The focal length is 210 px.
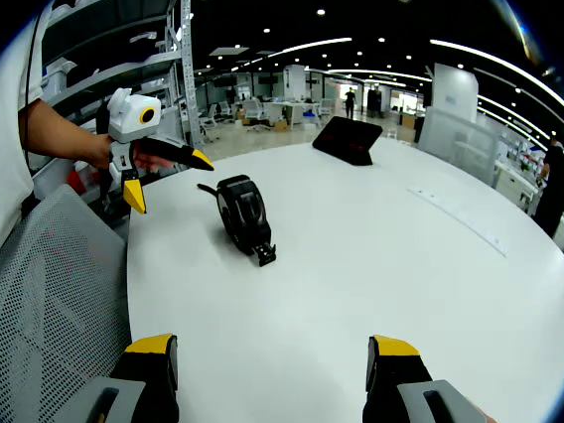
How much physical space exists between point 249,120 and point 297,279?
17.190 ft

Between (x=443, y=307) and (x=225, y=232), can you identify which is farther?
(x=225, y=232)

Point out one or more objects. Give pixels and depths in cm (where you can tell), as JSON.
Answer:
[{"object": "grey mesh chair", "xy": [43, 299]}, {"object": "tape measure", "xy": [247, 212], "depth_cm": 23.9}]

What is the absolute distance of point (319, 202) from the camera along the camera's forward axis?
0.371m

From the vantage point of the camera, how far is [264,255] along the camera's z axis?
244 millimetres

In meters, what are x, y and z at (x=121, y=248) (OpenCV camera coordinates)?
(-0.275, 0.057, 0.280)

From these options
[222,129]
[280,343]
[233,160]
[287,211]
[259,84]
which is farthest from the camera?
[259,84]

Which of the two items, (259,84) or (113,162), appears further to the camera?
(259,84)

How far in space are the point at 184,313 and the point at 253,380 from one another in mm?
103

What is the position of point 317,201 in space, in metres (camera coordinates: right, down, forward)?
(0.063, -0.019, 0.374)

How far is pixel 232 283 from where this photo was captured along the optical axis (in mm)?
221

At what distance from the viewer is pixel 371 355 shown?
0.086 m

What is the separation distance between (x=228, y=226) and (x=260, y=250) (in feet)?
0.197

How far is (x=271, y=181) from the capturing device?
45.2 cm

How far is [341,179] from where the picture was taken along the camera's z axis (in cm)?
46.0

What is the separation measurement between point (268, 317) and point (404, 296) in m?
0.155

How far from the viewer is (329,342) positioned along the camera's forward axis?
161 millimetres

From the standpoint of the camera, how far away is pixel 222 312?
0.189 meters
